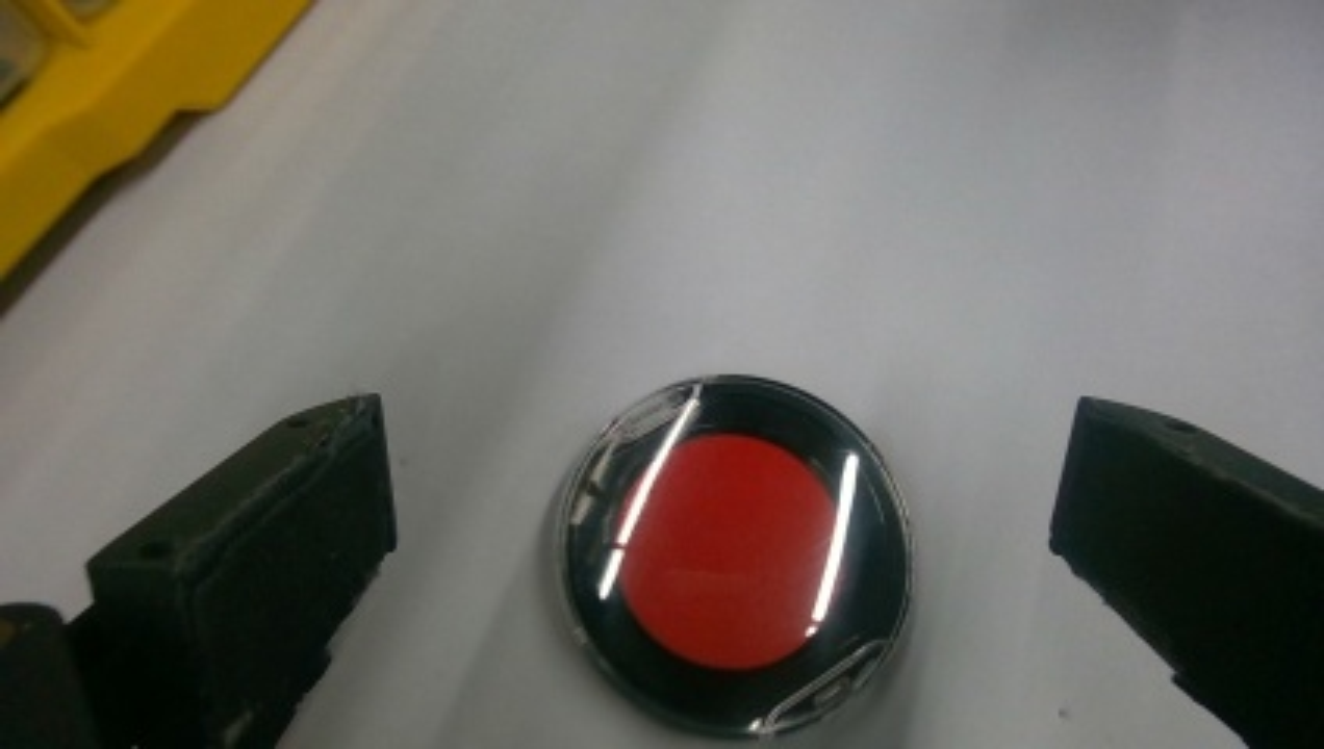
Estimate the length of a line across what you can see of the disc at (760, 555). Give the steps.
Actual size ≈ 6.1 cm
Endpoints: (560, 555), (910, 555)
Apparent size = 910 − 560 = 350 px
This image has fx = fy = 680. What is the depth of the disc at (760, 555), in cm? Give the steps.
Depth = focal length × actual size / apparent size = 680 × 6.1 / 350 = 11.9 cm
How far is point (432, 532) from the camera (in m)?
0.130
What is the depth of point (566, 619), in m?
0.124
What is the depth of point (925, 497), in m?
0.131
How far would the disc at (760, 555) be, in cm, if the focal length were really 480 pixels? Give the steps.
Depth = focal length × actual size / apparent size = 480 × 6.1 / 350 = 8.4 cm
